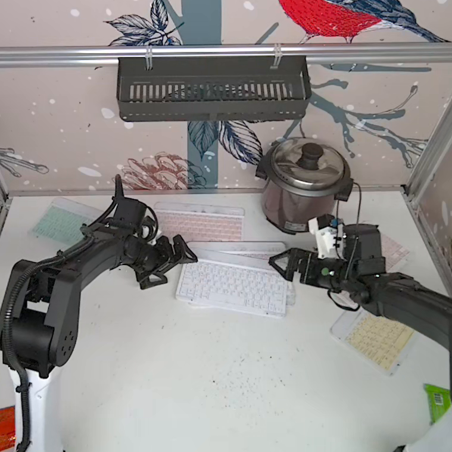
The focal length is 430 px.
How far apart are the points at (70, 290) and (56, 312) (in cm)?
3.4
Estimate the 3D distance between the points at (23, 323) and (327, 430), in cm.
60.8
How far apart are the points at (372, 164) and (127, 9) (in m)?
0.767
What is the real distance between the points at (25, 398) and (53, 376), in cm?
5.0
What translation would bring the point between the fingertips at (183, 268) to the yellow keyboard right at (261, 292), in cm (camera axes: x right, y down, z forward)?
18.2, 5.5, 1.0
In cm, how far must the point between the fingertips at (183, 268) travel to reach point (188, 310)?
9.9
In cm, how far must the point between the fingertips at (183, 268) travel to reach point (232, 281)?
12.0
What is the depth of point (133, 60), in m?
0.924
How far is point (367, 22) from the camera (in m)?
0.923
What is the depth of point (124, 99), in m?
0.944
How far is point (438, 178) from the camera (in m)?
1.181
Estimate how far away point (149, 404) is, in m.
0.866
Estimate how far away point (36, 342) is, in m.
0.551
